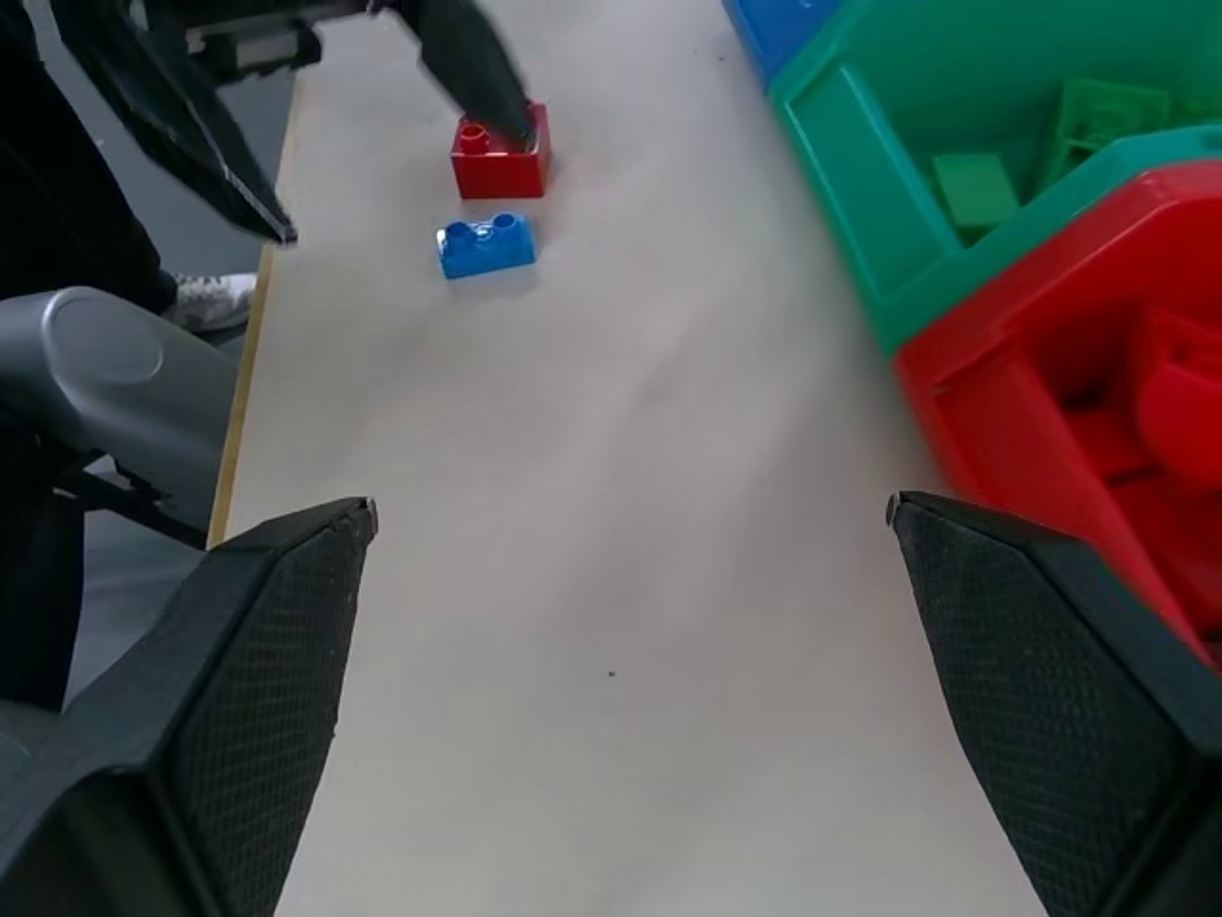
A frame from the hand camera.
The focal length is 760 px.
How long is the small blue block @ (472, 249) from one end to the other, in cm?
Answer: Best guess, 3.1 centimetres.
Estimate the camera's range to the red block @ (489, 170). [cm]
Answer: Roughly 26.9 centimetres.
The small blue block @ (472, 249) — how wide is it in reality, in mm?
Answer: That'd be about 15 millimetres.
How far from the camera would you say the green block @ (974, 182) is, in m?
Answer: The green block @ (974, 182) sits about 0.221 metres away.
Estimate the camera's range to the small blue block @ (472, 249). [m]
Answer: Somewhere near 0.252 metres.
